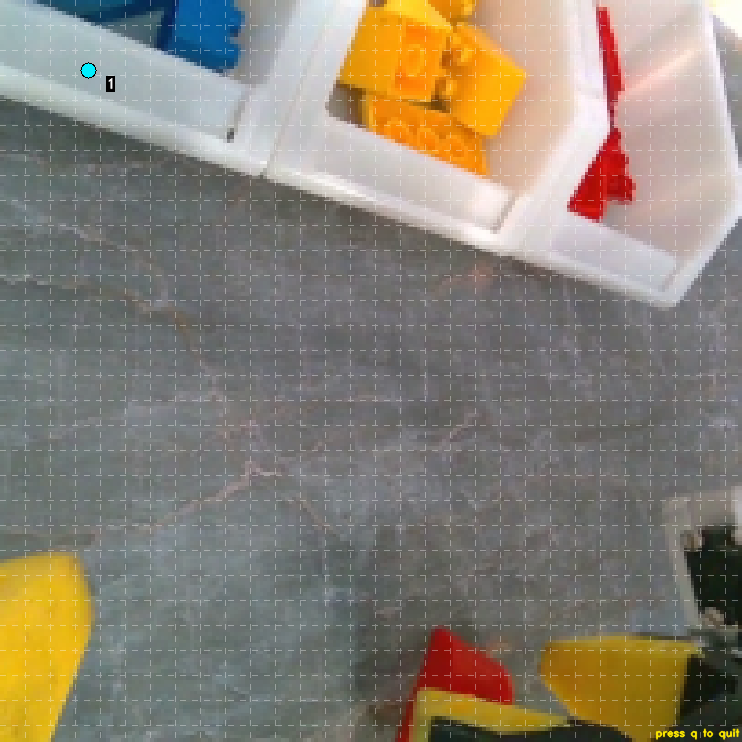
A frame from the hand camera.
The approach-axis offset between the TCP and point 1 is one hundred forty-four millimetres.
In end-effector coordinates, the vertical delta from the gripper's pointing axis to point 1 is fifty-nine millimetres up.
